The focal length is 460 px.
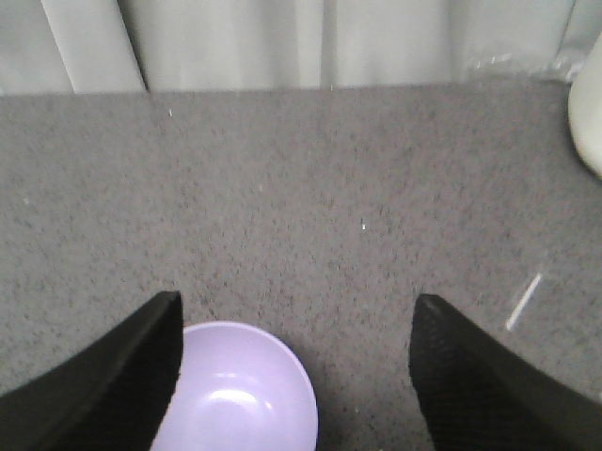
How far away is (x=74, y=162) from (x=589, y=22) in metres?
0.65

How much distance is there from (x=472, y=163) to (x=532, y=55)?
21.8 centimetres

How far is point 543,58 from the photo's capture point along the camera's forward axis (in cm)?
63.4

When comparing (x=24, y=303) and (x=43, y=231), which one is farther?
(x=43, y=231)

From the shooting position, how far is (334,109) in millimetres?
608

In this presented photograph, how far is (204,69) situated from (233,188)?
0.21 m

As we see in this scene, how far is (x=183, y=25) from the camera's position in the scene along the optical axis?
587 mm

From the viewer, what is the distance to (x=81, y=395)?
0.07 metres

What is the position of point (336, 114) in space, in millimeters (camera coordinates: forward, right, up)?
(600, 46, 125)

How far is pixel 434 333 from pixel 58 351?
37.4cm

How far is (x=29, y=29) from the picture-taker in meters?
0.57

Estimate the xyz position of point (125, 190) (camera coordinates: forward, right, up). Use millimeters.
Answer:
(509, -189, 23)

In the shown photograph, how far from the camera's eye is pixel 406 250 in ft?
1.49

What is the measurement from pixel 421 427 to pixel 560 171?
1.095 ft

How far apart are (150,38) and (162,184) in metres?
0.21

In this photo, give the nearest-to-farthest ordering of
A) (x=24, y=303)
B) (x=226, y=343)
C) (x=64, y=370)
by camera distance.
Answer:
(x=64, y=370), (x=226, y=343), (x=24, y=303)

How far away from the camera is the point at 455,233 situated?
46.9cm

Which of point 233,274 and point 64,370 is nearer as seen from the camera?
point 64,370

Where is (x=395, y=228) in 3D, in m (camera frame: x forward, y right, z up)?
(0.472, 0.096, -0.018)

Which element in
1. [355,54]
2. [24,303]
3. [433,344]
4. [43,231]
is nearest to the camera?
[433,344]

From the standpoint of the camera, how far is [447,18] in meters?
0.59

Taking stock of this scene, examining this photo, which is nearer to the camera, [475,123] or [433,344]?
[433,344]

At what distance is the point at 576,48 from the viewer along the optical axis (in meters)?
0.62
